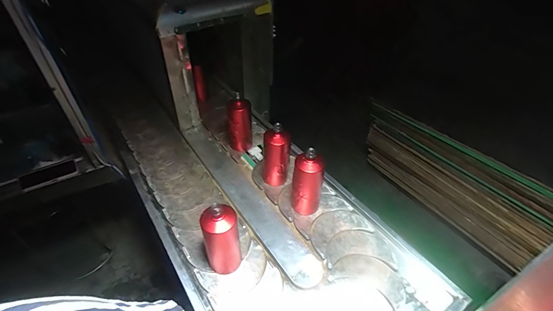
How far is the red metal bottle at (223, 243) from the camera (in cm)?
75.9
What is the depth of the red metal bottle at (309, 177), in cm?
89.9
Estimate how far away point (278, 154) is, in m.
0.961
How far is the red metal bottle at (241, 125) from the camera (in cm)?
113.4
